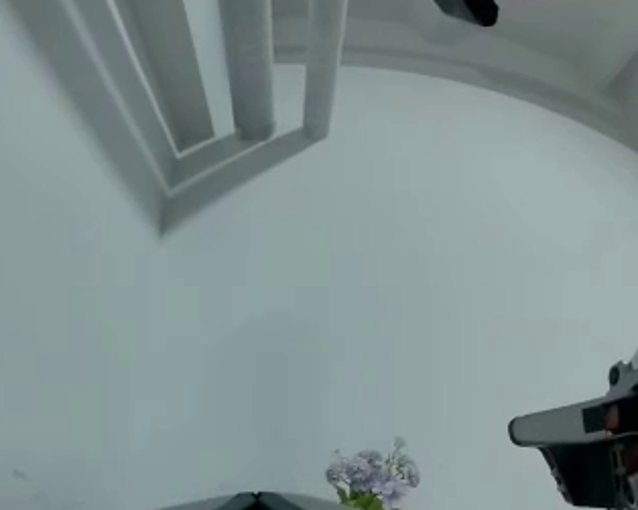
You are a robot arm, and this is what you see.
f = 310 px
Looking through the camera, the spot at pixel 413,334 is about 81.1 cm away.
Comparing the spot at pixel 299,464 with the spot at pixel 216,183, the nearer to the camera is the spot at pixel 299,464.
distance from the spot at pixel 413,334 to the spot at pixel 216,183 is roughly 77.0 cm
Relative to the camera, the spot at pixel 161,500 sits at a depth of 51.7 cm.
The spot at pixel 299,155 is at a depth of 109.6 cm.
Seen from the camera, the spot at pixel 250,281 lies at a depth of 84.1 cm.
Relative to the camera, the spot at pixel 301,354 sits at a depth of 75.3 cm.
